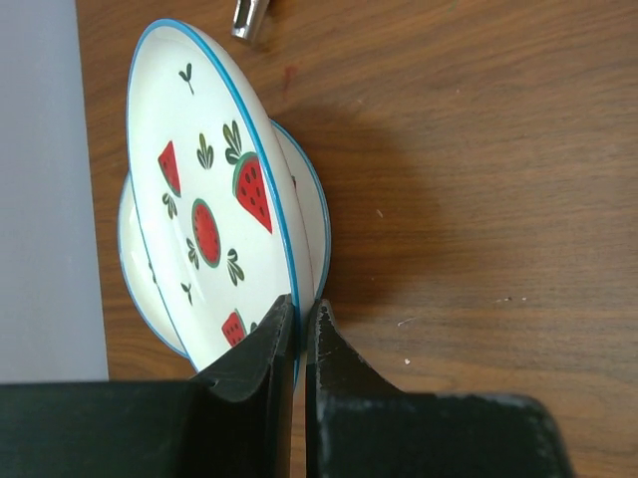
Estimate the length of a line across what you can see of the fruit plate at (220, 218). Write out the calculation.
True size: about 14.4 cm
Edges: (159, 20), (252, 322)
Size in pixels = sqrt((252 - 159)^2 + (322 - 20)^2) = 316 px
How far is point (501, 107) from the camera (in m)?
0.233
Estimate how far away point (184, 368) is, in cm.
34.9
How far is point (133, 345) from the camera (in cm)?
37.5
